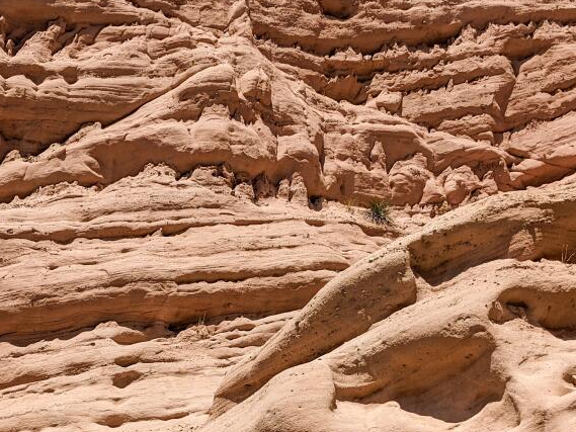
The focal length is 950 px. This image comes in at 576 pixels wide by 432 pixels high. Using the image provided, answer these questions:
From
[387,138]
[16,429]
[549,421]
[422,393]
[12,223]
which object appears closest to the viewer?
[549,421]

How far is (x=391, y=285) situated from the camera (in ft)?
35.9

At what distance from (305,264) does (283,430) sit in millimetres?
8401

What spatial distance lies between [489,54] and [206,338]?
1276 centimetres

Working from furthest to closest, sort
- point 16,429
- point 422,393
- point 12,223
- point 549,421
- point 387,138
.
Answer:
point 387,138 > point 12,223 > point 16,429 > point 422,393 > point 549,421

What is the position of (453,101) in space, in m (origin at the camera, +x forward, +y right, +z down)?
(25.04, 4.32, -2.98)

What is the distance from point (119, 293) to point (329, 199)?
20.9 feet

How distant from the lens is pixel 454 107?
24.9m

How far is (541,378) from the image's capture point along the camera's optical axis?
9085 millimetres

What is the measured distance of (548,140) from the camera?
79.9 feet

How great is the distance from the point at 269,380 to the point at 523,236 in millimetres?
3395

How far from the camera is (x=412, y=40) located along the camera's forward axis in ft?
85.9

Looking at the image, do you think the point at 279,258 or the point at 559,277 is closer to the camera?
the point at 559,277

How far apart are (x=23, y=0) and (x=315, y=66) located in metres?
7.61

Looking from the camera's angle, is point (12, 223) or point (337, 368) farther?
point (12, 223)

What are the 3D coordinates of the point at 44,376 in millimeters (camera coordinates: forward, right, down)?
(16482, -4297, 2835)

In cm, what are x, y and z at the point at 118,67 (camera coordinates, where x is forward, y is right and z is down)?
(2247, -397, -347)

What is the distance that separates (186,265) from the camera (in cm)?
1778

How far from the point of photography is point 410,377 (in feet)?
32.7

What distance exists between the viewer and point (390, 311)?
10852 mm

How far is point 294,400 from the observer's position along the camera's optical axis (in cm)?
966

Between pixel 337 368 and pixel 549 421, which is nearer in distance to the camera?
pixel 549 421

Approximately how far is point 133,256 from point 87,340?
1916 mm
